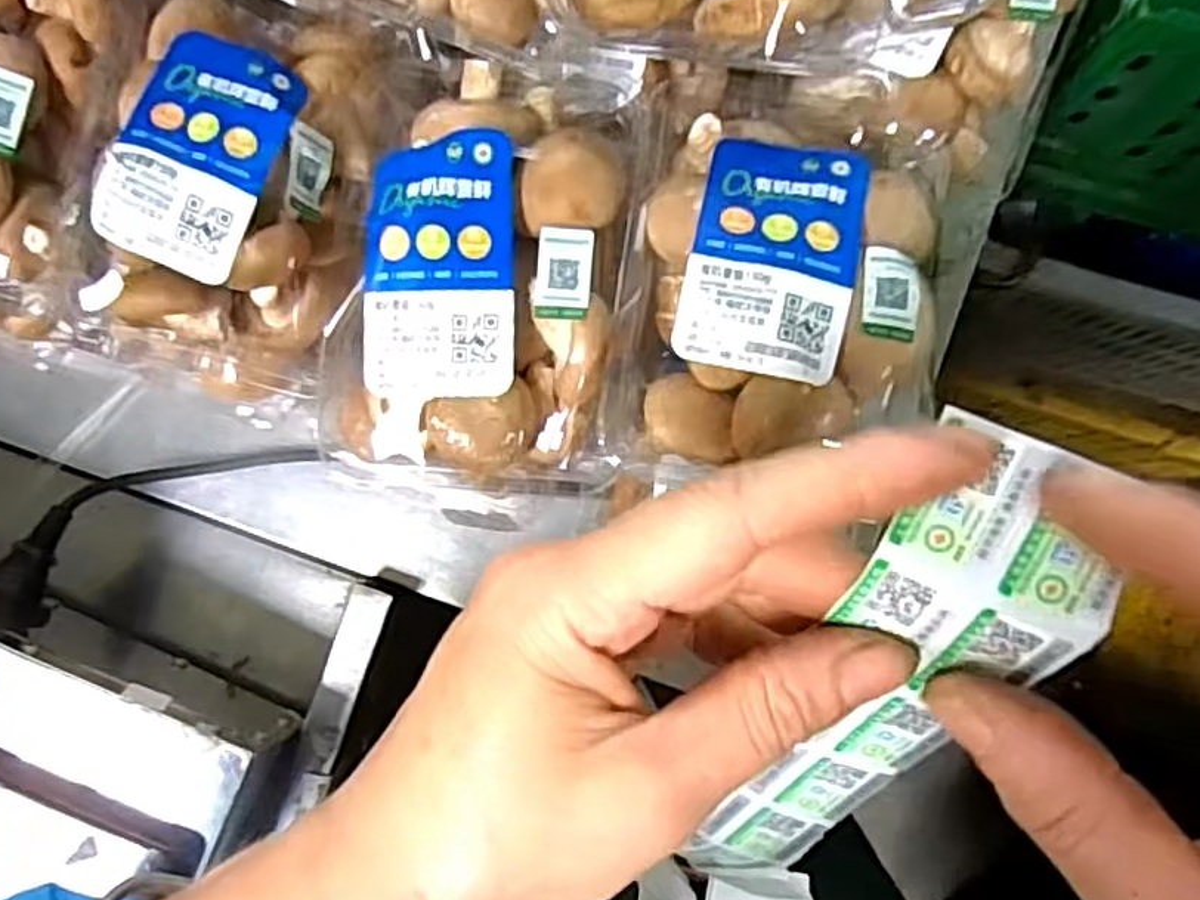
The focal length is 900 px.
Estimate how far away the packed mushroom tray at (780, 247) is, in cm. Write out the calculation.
Edge pixels: (675, 64), (675, 479)
Actual size ≈ 15.9 cm
Apparent size = 479 - 64 = 415 px
Depth = focal length * actual size / apparent size = 900 * 15.9 / 415 = 34.5 cm
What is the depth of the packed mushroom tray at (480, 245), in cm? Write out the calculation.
Edge pixels: (505, 61), (439, 483)
Actual size ≈ 17.2 cm
Apparent size = sqrt((505 - 439)^2 + (483 - 61)^2) = 427 px
Depth = focal length * actual size / apparent size = 900 * 17.2 / 427 = 36.3 cm
